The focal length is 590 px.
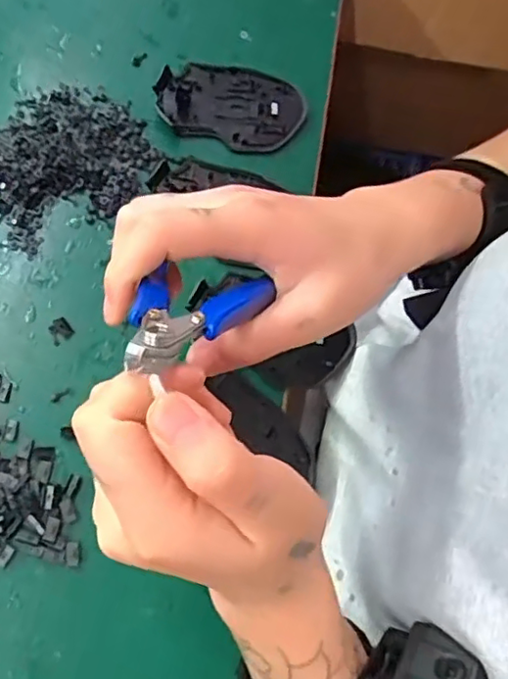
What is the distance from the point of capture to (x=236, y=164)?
455mm

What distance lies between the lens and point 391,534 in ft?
1.106

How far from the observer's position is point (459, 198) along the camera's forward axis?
1.075 ft

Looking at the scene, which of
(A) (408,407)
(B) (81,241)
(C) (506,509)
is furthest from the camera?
(B) (81,241)

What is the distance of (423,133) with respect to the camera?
0.876 meters

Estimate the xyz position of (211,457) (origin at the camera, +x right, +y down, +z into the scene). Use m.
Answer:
(-0.014, 0.034, 0.177)

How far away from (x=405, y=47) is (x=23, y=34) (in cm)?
39.6

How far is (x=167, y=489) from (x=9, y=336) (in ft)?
0.807

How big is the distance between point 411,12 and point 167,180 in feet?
1.149

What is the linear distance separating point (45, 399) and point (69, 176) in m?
0.163

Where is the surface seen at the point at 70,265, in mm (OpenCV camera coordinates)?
(-133, -54, 402)

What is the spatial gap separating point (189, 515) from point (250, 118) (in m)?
0.365

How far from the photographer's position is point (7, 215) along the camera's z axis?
397 mm

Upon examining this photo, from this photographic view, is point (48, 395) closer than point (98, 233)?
Yes

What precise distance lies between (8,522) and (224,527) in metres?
0.213

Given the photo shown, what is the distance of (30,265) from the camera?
394 millimetres

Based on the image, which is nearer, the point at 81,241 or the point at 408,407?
the point at 408,407

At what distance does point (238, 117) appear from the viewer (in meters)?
0.465

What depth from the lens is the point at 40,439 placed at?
36.4cm

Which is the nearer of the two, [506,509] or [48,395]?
[506,509]

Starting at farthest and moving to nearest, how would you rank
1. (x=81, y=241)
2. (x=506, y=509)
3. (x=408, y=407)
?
(x=81, y=241) > (x=408, y=407) > (x=506, y=509)

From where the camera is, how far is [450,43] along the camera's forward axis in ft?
2.128

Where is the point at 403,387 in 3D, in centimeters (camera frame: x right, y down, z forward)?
(8.0, 2.6, 36.0)
